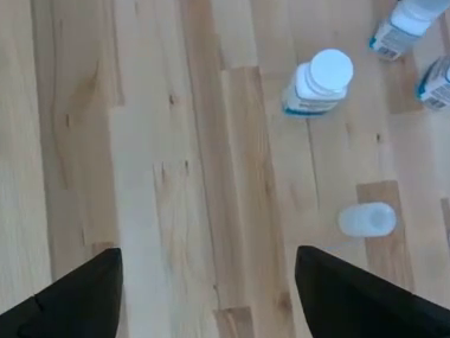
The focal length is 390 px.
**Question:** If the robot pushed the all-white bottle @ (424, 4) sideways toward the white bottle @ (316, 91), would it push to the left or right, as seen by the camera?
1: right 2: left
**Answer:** 2

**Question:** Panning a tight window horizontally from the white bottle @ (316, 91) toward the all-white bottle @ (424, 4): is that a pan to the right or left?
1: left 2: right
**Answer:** 2

